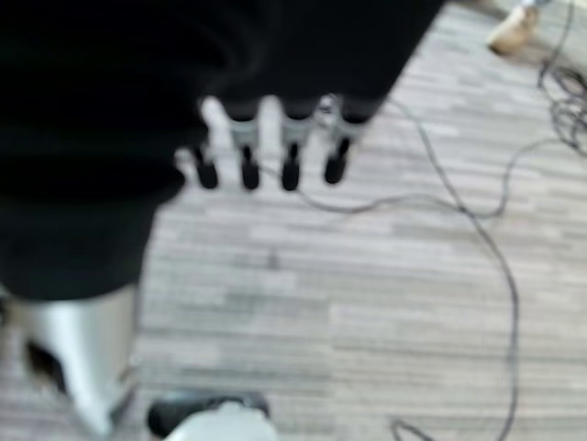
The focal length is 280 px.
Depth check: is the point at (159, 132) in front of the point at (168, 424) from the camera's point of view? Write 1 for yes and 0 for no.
1

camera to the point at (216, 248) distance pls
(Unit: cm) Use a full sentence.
Judging by eye, the point at (216, 248) is 44.3 centimeters from the camera.

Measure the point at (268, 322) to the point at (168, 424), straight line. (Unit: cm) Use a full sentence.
The direct distance between the point at (268, 322) and the point at (168, 424) works out to 16.7 centimeters.

